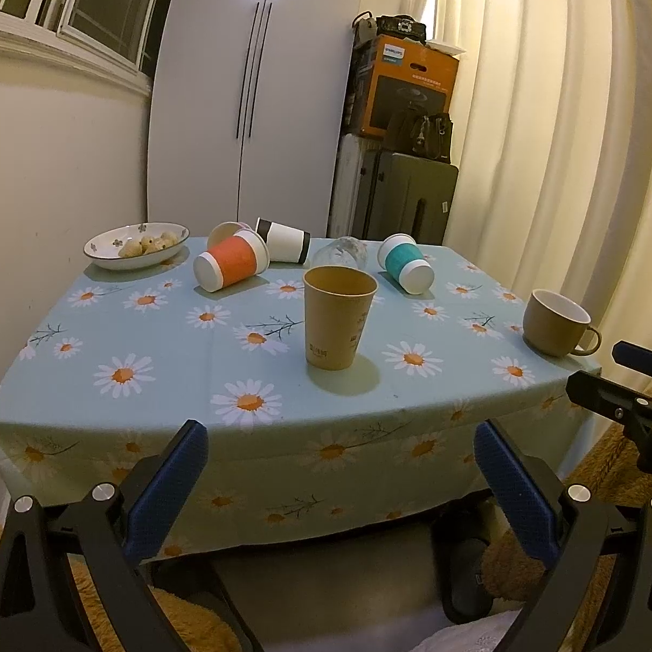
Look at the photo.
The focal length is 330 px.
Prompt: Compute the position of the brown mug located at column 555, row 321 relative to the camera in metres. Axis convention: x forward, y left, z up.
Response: 0.386, -0.288, 0.011

